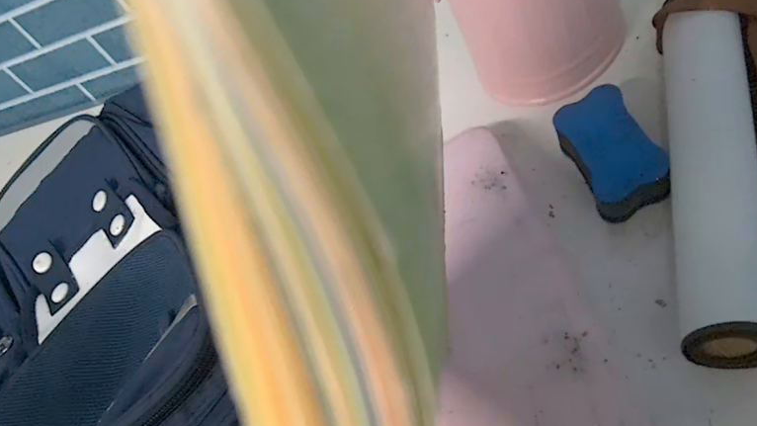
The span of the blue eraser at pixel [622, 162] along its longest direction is 7 centimeters.
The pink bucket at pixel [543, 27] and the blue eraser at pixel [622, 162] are 9 centimeters apart.
